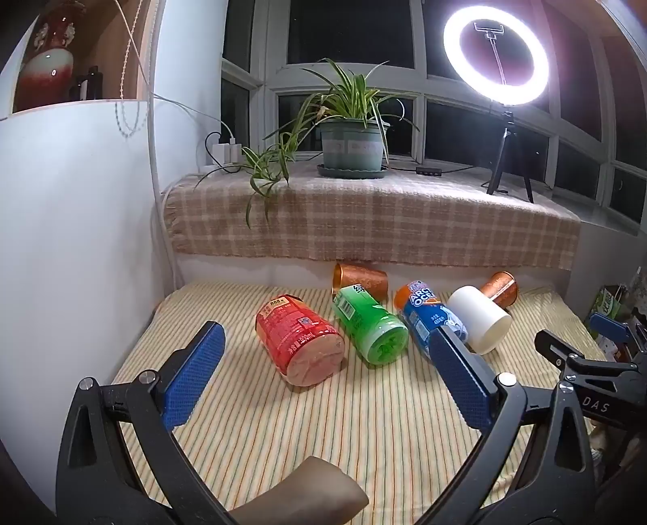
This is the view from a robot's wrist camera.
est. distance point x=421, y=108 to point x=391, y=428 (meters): 1.177
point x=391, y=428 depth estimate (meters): 0.217
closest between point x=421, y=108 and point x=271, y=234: point x=271, y=234
